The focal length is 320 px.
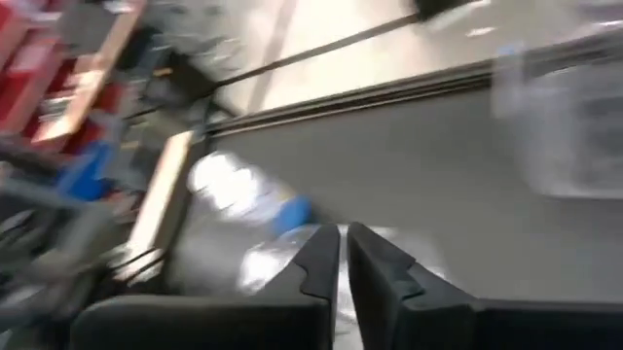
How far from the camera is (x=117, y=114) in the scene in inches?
98.06

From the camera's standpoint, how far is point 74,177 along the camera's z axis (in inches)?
92.77

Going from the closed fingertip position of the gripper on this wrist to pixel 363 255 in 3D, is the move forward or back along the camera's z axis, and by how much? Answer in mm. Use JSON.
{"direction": "back", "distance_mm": 28}

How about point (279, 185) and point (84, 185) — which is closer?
point (279, 185)

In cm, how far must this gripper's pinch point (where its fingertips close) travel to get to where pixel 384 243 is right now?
2.5

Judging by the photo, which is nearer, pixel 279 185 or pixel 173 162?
pixel 279 185

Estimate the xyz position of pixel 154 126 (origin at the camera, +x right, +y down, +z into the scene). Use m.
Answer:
(-1.170, -0.372, 2.339)

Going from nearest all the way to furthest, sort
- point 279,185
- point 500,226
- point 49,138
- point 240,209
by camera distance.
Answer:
point 500,226
point 240,209
point 279,185
point 49,138

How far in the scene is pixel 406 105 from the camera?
445 mm

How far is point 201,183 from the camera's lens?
0.454 m

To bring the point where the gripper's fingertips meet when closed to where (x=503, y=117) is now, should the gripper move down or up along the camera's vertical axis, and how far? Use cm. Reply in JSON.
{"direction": "up", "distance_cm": 8.7}

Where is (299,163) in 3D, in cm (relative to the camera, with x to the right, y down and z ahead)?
(-2.0, -2.2, 52.7)

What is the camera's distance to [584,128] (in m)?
0.307

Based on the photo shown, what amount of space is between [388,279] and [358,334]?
1.103 feet

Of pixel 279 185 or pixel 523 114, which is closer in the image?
pixel 523 114

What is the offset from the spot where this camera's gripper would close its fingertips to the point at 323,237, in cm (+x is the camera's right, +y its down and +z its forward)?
(-0.7, -0.1, -2.0)

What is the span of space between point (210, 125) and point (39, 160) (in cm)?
262.0

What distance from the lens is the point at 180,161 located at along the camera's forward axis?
0.727 meters

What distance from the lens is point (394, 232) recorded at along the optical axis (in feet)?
1.253

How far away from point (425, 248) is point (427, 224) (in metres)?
0.028

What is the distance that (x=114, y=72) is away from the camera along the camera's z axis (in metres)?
2.291

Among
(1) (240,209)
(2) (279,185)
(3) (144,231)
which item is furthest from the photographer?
(3) (144,231)

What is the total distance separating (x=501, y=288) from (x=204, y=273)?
0.462m

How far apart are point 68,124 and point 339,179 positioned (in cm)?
234.1

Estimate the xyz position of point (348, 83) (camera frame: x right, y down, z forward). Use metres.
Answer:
(0.201, -0.515, 1.733)

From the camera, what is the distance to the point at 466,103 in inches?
15.38

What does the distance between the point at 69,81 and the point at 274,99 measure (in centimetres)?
164.8
